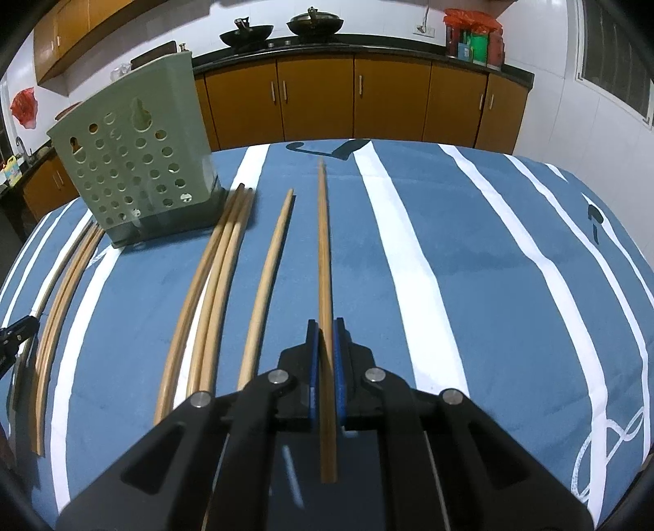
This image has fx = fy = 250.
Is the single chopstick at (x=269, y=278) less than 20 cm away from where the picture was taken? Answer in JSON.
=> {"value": true}
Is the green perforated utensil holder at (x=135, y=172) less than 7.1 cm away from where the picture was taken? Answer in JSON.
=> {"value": false}
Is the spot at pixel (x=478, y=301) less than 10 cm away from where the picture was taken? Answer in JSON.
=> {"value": false}
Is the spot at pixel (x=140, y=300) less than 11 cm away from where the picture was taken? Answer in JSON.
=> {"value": false}
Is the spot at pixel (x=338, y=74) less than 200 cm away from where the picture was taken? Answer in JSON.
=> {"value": true}
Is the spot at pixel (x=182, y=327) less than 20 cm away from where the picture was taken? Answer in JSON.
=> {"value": true}
